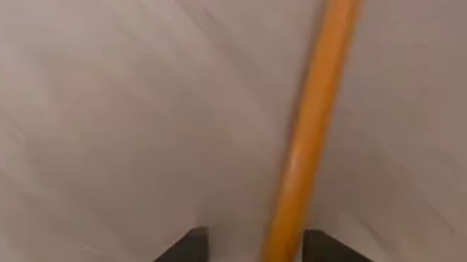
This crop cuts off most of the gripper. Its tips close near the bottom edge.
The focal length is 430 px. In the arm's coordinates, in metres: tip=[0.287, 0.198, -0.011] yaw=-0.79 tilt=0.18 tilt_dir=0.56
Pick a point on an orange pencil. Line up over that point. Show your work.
Orange pencil: pixel (303, 168)
Going straight down, the gripper lands at: (256, 247)
Gap right in the image ≈ 0.011 m
Gap up in the image ≈ 0.021 m
Image right, in the arm's axes = (cos(yaw), sin(yaw)) = (cos(-0.79), sin(-0.79)) = (0.704, -0.710)
Image up, in the arm's axes = (-sin(yaw), cos(yaw)) = (0.710, 0.704)
Move = gap right × image right + gap up × image up = 0.011 × (0.704, -0.710) + 0.021 × (0.710, 0.704) = (0.023, 0.007) m
New position = tip + move = (0.287, 0.198) + (0.023, 0.007) = (0.310, 0.205) m
Distance to move = √(0.023² + 0.007²) = 0.024 m
Lined up already (within 0.02 m)? 0.024 ≥ 0.02, so no
